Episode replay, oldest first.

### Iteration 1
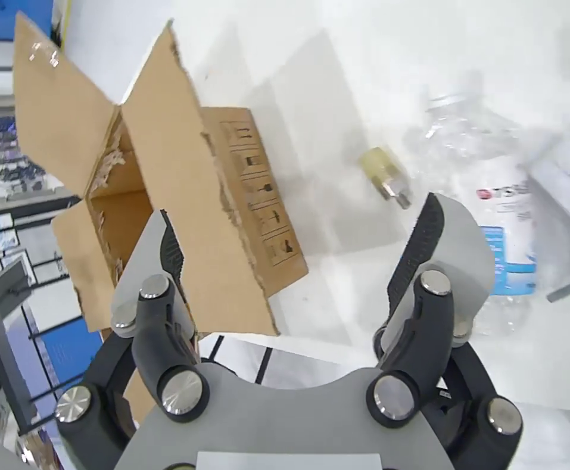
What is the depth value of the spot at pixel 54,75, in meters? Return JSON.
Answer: {"answer_m": 0.257}
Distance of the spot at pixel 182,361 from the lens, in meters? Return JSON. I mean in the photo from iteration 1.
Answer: {"answer_m": 0.072}

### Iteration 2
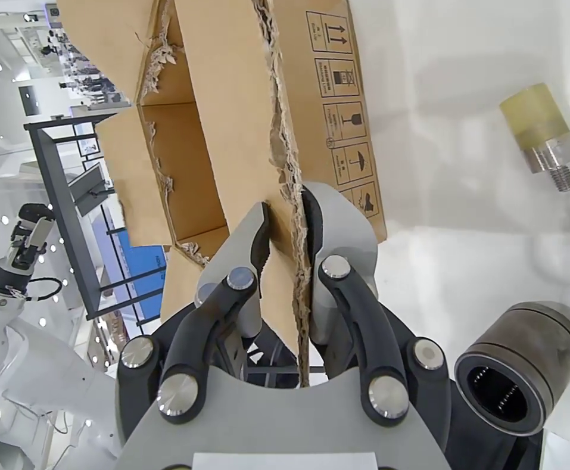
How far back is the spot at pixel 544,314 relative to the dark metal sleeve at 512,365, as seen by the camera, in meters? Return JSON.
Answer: {"answer_m": 0.023}
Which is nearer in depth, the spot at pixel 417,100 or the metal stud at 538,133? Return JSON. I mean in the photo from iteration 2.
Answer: {"answer": "metal stud at 538,133"}
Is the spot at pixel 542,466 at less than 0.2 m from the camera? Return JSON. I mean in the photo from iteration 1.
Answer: {"answer": false}
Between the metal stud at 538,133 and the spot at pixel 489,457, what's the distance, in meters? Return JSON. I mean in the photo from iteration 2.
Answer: {"answer_m": 0.757}
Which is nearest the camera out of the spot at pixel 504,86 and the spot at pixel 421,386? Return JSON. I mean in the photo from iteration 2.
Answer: {"answer": "spot at pixel 421,386"}
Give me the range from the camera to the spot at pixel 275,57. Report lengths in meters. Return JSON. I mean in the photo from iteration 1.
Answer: {"answer_m": 0.316}
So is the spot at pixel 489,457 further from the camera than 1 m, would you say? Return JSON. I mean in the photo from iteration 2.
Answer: {"answer": false}
